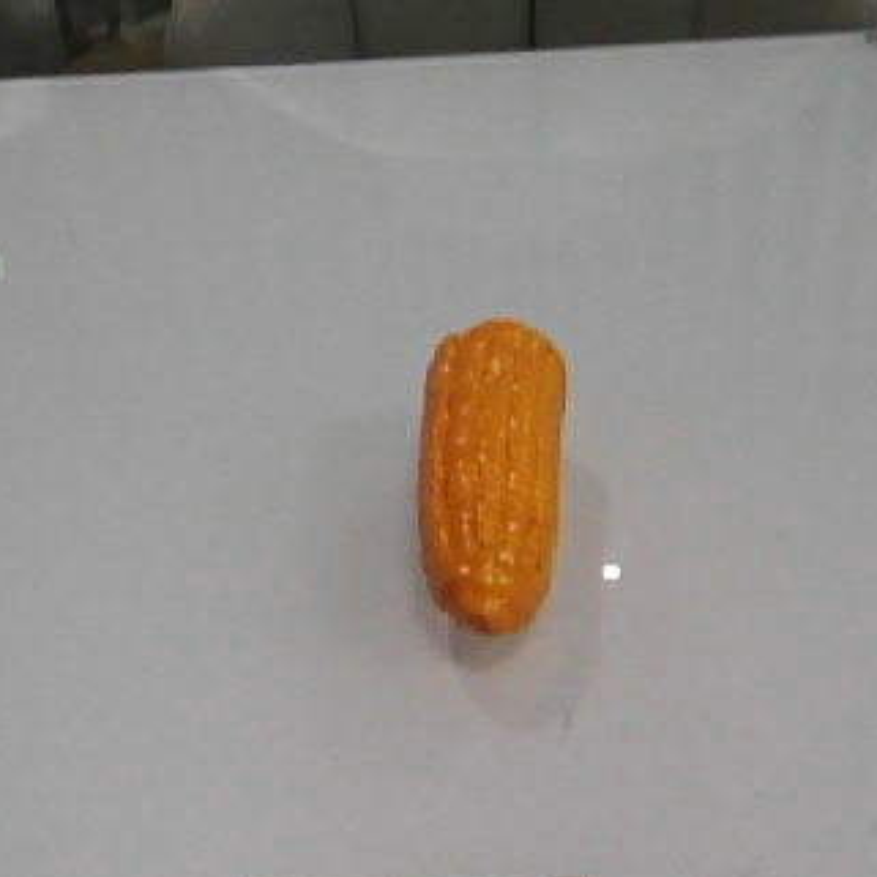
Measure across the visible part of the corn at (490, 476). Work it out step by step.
Physical size ≈ 4.0 cm
Endpoints: (418, 473), (558, 479)
Size in the image = sqrt((558 - 418)^2 + (479 - 473)^2) = 140 px
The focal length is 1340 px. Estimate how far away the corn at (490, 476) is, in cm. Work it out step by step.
Distance = focal length * physical size / size in the image = 1340 * 4.0 / 140 = 38.3 cm
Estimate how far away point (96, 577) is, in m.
0.417
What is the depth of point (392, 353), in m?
0.524
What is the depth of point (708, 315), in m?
0.530
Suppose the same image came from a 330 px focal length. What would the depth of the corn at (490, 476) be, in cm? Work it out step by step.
Distance = focal length * physical size / size in the image = 330 * 4.0 / 140 = 9.4 cm
